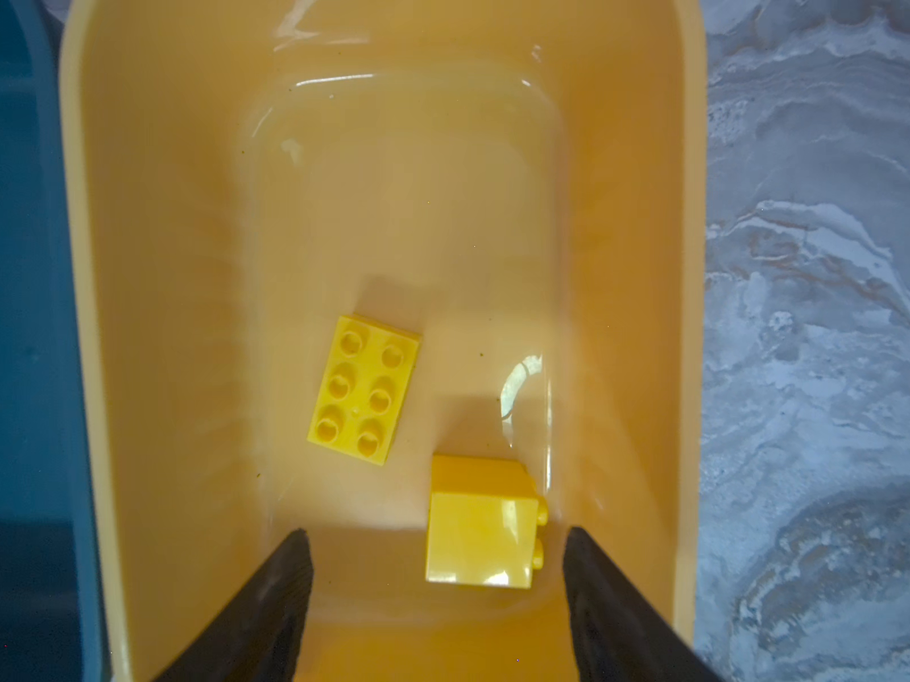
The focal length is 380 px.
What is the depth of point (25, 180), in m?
0.162
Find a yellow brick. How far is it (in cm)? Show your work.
Position in the image: (481, 526)
Opposite edges: (428, 517), (543, 525)
Span in the image = sqrt((543 - 428)^2 + (525 - 517)^2) = 115 px
Real span: about 4.1 cm
Distance = focal length * real span / span in the image = 380 * 4.1 / 115 = 13.5 cm
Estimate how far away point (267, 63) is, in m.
0.143
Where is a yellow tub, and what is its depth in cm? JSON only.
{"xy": [151, 295], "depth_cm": 11.7}
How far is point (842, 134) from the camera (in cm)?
15.6
